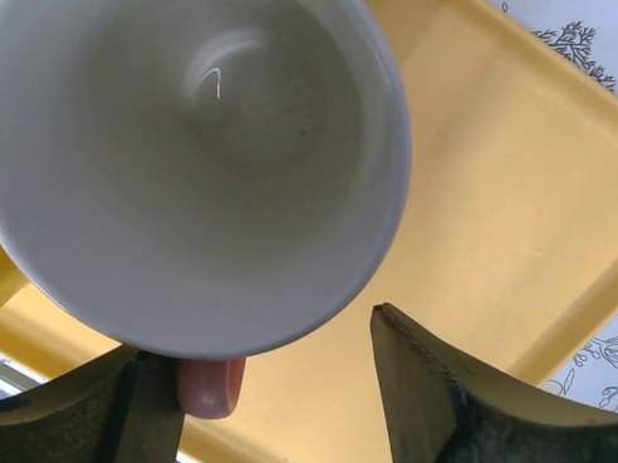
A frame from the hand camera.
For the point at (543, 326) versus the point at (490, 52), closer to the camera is the point at (490, 52).
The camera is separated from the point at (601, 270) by 19 cm.
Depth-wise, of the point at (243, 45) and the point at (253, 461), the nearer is the point at (243, 45).
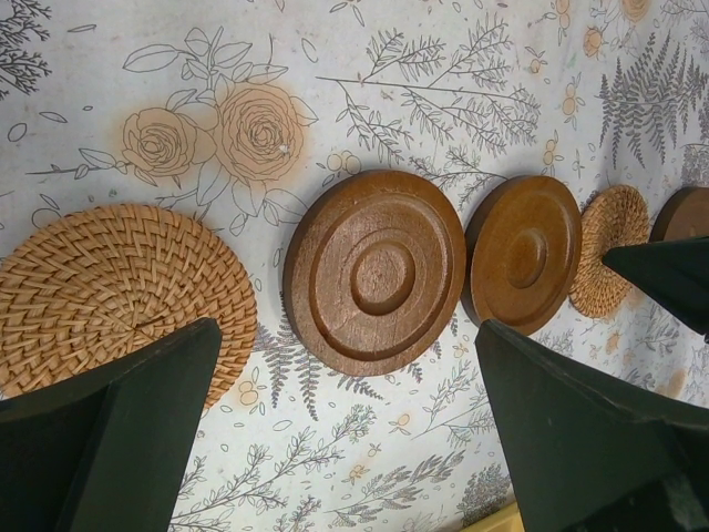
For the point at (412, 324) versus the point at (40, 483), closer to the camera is the point at (40, 483).
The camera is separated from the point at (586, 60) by 28 cm.
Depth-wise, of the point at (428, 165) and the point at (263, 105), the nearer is the point at (263, 105).
